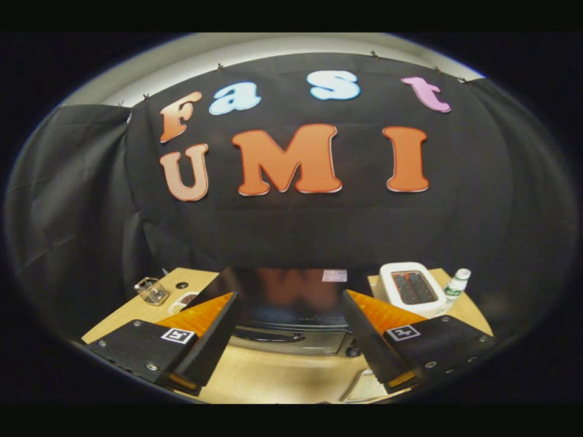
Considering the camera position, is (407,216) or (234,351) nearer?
(234,351)

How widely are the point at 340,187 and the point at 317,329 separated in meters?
0.550

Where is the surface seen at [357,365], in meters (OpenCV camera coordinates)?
(0.137, 0.340, 0.278)

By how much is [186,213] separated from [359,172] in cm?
80.5

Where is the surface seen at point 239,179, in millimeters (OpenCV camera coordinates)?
(-206, -181, 762)

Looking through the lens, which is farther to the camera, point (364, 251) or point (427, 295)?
point (364, 251)

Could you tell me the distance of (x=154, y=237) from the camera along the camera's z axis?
0.990 meters

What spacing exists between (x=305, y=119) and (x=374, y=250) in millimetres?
632

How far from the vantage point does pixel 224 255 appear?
90.3cm

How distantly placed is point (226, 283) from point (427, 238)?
755 mm

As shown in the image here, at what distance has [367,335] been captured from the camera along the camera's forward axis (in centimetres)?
9.0

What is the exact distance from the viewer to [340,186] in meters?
0.689

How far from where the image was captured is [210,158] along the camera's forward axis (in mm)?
761

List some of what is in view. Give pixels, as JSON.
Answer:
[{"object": "oven", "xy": [289, 303]}]

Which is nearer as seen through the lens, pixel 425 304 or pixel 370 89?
pixel 425 304

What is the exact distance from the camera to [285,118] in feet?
2.140

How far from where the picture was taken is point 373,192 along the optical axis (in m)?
0.671

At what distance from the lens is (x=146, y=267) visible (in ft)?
3.181
